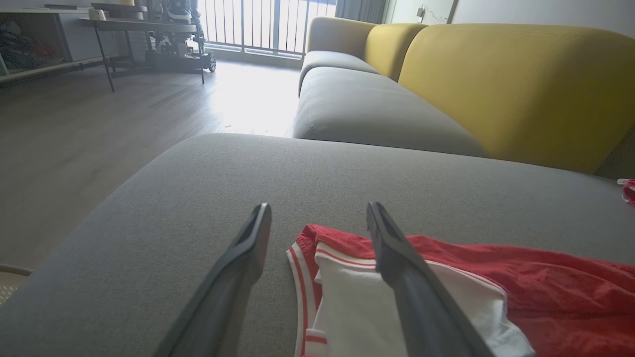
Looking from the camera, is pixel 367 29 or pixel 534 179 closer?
pixel 534 179

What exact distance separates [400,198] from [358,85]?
2.684 feet

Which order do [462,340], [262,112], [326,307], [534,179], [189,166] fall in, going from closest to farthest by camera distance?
[462,340] → [326,307] → [189,166] → [534,179] → [262,112]

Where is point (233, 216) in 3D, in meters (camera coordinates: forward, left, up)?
(0.271, 0.093, -0.051)

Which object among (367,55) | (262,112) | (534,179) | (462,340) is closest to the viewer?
(462,340)

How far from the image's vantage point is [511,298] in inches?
7.70

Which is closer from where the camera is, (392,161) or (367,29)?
(392,161)

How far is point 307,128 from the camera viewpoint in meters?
0.684

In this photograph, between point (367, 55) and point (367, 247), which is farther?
point (367, 55)

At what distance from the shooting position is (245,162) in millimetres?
377

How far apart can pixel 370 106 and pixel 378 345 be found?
693 millimetres

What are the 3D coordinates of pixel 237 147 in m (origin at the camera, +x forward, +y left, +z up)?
(0.428, 0.140, 0.043)

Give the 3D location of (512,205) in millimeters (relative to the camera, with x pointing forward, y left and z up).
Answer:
(335, -279, -49)

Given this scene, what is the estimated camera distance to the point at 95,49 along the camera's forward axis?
1.818 m

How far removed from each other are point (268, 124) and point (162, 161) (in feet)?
3.814

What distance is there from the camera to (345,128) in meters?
0.667

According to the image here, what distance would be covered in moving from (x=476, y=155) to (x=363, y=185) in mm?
551

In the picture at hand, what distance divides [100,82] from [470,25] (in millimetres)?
2546

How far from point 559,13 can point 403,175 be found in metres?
1.104

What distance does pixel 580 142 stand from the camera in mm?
618

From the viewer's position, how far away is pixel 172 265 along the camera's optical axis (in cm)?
21.6

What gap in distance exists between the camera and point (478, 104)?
79.9cm

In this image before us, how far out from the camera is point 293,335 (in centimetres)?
18.0
